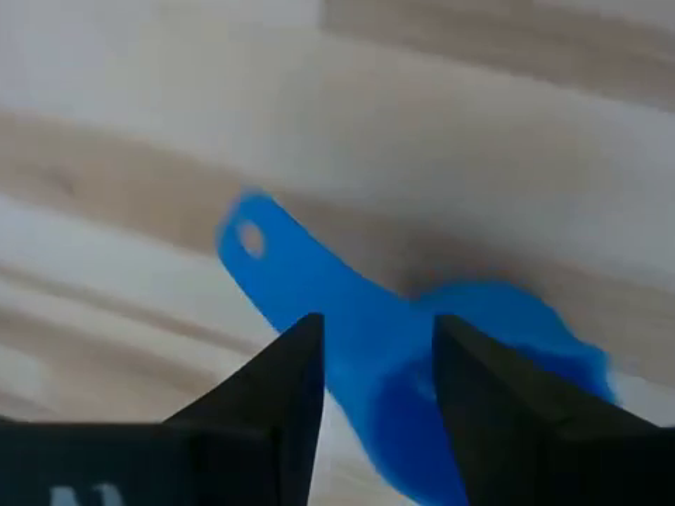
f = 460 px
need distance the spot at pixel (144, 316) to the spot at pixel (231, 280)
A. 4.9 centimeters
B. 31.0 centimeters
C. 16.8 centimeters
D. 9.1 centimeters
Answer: A. 4.9 centimeters
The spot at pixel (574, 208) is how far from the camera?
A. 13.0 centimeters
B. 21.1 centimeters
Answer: A. 13.0 centimeters
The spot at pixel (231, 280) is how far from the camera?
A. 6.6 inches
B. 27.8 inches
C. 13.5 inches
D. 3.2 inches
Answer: A. 6.6 inches
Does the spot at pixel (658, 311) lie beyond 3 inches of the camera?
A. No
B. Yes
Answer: B. Yes
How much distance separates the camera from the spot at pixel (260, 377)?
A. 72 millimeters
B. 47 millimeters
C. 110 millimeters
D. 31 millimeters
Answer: A. 72 millimeters
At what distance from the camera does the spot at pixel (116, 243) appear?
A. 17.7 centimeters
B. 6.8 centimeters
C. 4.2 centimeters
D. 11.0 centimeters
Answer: A. 17.7 centimeters
